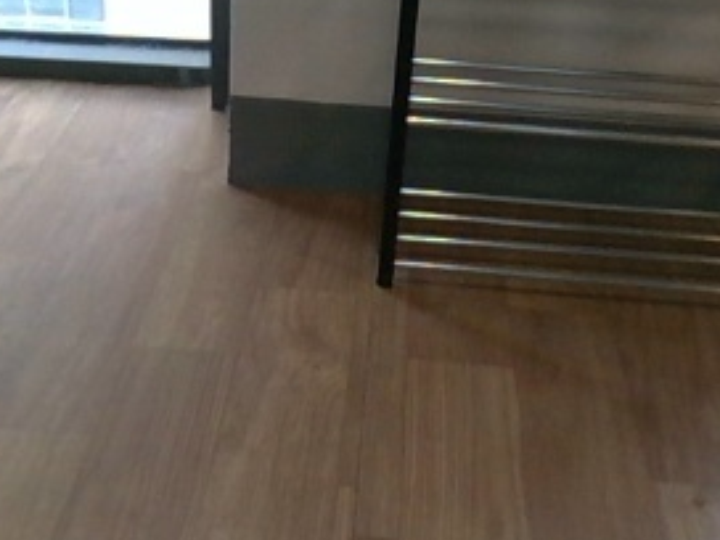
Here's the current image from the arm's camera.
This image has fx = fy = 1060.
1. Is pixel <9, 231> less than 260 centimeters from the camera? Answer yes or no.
Yes
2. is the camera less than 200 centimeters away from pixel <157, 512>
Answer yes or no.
Yes
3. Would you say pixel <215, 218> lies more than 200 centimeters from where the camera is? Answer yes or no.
No
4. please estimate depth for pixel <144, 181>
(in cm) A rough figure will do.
131 centimeters
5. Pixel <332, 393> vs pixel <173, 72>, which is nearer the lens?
Pixel <332, 393>
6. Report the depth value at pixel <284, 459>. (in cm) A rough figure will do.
87 centimeters
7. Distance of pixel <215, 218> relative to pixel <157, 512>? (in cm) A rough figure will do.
49 centimeters
